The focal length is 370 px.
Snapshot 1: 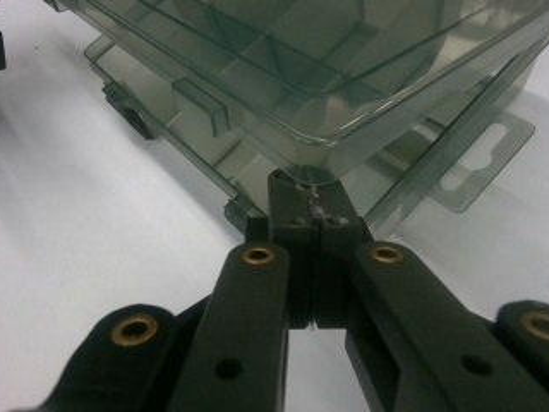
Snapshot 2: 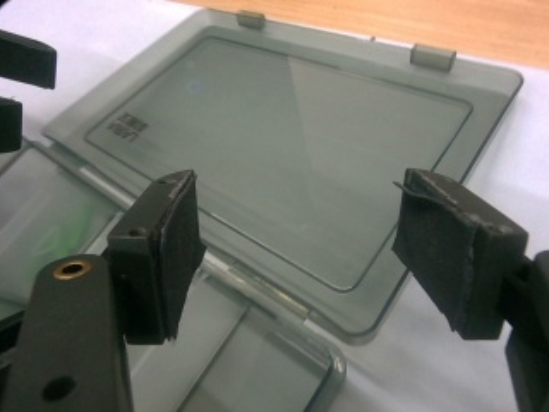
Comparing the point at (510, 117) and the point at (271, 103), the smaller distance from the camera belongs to the point at (510, 117).
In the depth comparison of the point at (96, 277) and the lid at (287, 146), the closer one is the point at (96, 277).
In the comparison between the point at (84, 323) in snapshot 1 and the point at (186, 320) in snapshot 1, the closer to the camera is the point at (186, 320) in snapshot 1.
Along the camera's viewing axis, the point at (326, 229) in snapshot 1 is 8.1 cm out.
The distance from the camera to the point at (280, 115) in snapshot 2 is 20.1 cm.
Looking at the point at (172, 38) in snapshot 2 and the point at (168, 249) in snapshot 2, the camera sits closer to the point at (168, 249) in snapshot 2.
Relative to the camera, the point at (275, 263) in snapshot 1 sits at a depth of 7.5 cm.
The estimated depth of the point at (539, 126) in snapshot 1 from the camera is 16.2 cm.
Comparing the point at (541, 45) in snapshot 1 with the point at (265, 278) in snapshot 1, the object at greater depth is the point at (541, 45) in snapshot 1.
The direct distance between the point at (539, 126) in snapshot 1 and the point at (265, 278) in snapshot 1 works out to 15.6 cm.
